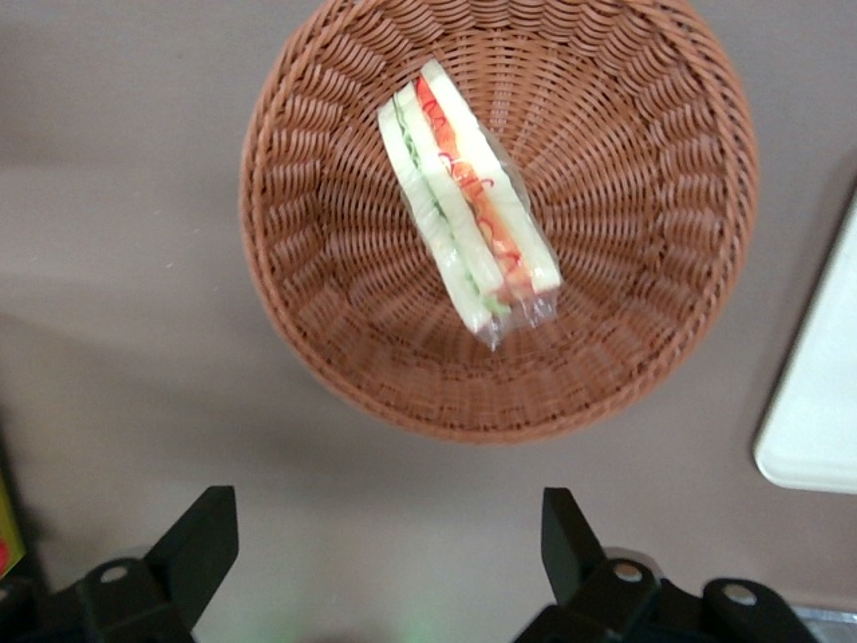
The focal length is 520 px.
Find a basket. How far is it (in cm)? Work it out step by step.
Pixel: (613, 103)
Endpoints: (243, 221), (753, 221)
Span in pixels = 753 - 243 = 510 px
Physical span: about 29.0 cm
Depth = focal length * physical span / span in pixels = 520 * 29.0 / 510 = 29.6 cm
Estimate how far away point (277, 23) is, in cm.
31.1
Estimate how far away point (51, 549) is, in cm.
51.0
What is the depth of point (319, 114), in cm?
30.3
